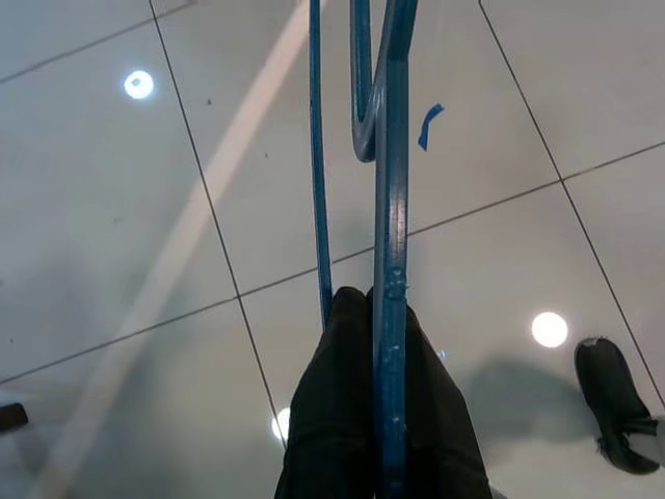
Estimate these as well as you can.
the point at (531,319) compared to the point at (63,57), nearer ... the point at (531,319)
true distance the point at (531,319) to the point at (241,304) ... 44.0 cm
the point at (132,80) depth from viewpoint ... 72.5 cm
line length the point at (63,57) to the point at (486,49) ... 73.4 cm
the point at (233,104) ↔ the point at (235,388) distance ... 46.4 cm
the point at (235,388) z distance from camera ... 65.3 cm
